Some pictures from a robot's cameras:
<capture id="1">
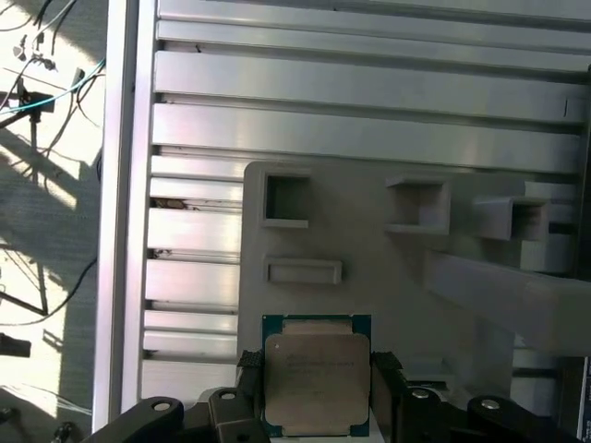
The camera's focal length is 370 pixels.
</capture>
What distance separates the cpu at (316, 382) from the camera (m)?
0.142 metres, roughly.

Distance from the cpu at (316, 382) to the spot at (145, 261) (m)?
I'd say 0.185 metres.

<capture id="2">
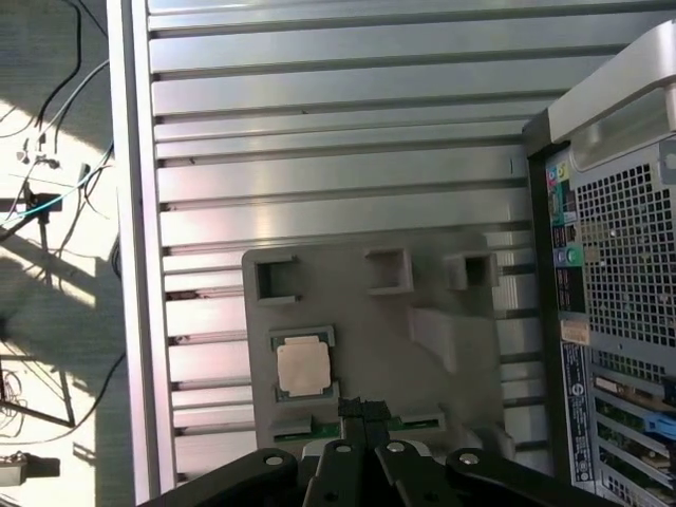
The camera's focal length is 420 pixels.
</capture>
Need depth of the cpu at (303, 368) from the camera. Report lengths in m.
About 0.347 metres from the camera.

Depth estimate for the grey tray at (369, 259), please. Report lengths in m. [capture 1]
About 0.276 metres.

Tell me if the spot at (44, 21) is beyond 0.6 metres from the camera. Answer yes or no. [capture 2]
yes

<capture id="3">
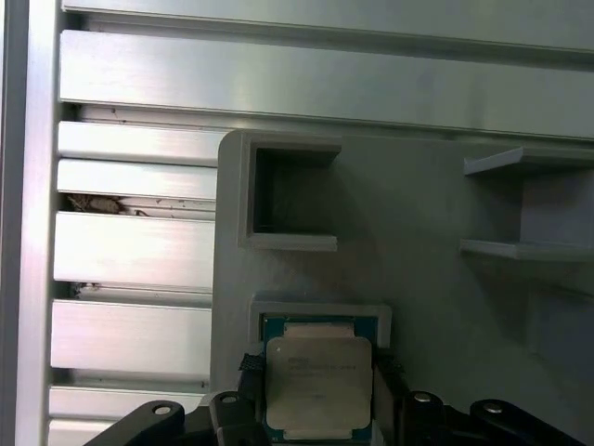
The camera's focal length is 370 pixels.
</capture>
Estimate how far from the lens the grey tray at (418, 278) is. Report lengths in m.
It's 0.161 metres away.

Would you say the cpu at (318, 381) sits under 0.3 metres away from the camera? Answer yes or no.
yes

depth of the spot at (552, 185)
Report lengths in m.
Maybe 0.142 metres.

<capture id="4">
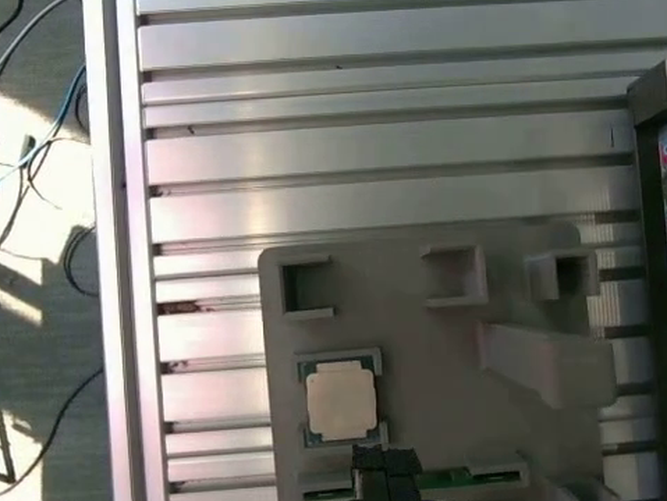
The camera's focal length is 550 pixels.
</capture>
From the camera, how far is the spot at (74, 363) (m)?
The depth is 1.195 metres.

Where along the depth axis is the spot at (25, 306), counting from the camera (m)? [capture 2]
The spot at (25, 306) sits about 1.173 metres away.

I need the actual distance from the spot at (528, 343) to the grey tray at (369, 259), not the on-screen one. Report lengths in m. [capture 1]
Somewhere around 0.135 metres.

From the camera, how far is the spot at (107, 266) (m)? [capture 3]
It's 0.163 metres away.

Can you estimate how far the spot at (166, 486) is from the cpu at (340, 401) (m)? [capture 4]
0.132 metres

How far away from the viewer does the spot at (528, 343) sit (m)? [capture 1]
About 0.150 metres.

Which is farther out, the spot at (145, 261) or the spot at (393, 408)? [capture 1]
That's the spot at (145, 261).

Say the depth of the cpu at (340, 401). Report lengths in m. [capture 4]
Roughly 0.345 metres from the viewpoint.

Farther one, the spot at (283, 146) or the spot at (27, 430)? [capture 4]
The spot at (27, 430), I'd say.

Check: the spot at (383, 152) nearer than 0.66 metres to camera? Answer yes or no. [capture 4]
yes

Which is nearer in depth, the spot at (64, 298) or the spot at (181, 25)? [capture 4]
The spot at (181, 25) is closest.

